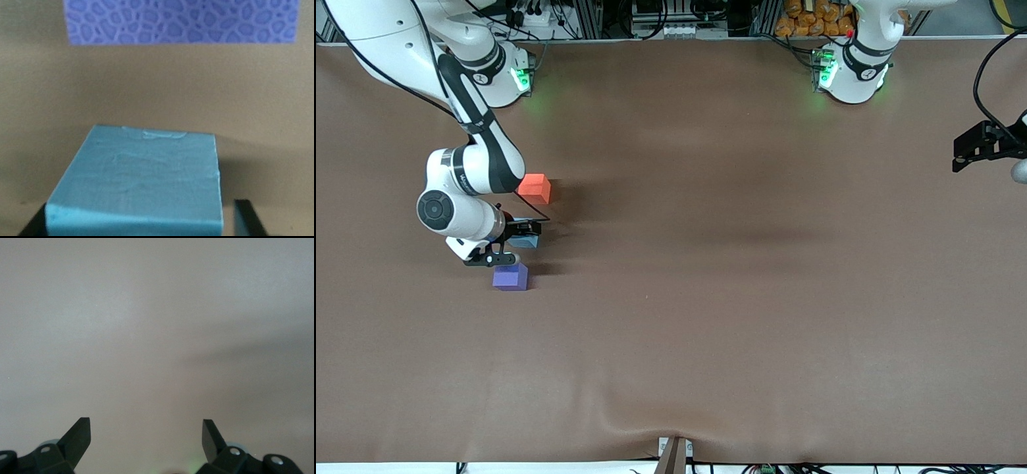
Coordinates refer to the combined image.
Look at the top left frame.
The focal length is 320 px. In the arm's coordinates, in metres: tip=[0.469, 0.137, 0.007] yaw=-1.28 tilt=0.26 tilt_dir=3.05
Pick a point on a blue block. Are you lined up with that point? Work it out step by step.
Blue block: at (134, 214)
Spot straight below the gripper: (151, 198)
Gap right in the image ≈ 0.003 m
Gap up in the image ≈ 0.036 m, ignoring height (the point only appears below the landing spot because of the viewpoint)
Image right, in the arm's axes = (cos(yaw), sin(yaw)) = (cos(-1.28), sin(-1.28)) = (0.287, -0.958)
Image up, in the arm's axes = (-sin(yaw), cos(yaw)) = (0.958, 0.287)
Move = gap right * image right + gap up * image up = 0.003 * (0.287, -0.958) + 0.036 * (0.958, 0.287) = (0.035, 0.007) m
Goal = tip + move = (0.469, 0.137) + (0.035, 0.007) = (0.504, 0.144) m
Length of the move = sqrt(0.035^2 + 0.007^2) = 0.036 m
Lined up (within 0.02 m)? 0.036 >= 0.02, so no
